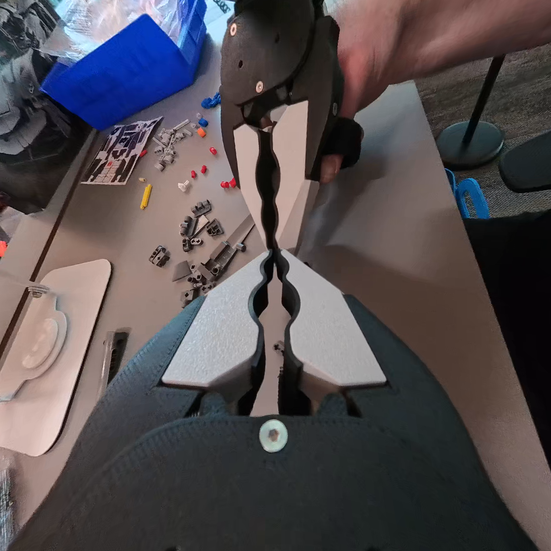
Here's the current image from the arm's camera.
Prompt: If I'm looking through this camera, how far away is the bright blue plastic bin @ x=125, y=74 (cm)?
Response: 41

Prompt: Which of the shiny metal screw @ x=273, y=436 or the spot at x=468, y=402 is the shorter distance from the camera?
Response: shiny metal screw @ x=273, y=436

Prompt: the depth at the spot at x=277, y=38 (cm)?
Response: 13

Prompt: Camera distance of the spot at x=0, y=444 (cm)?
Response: 26

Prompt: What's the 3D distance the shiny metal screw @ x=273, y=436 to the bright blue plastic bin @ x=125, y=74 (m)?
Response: 0.59

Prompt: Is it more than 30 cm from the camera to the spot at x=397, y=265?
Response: No

